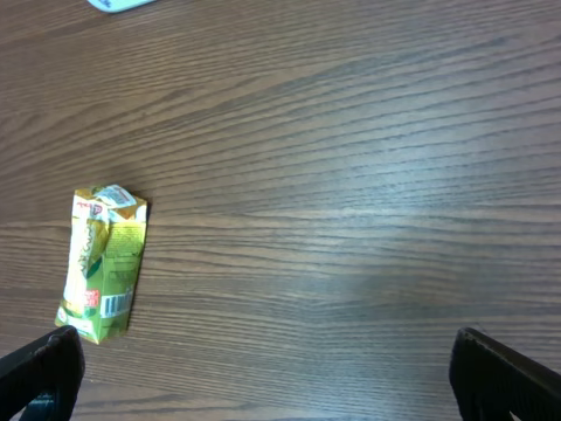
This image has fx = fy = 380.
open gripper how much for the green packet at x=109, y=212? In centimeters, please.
About 6.0 cm across.
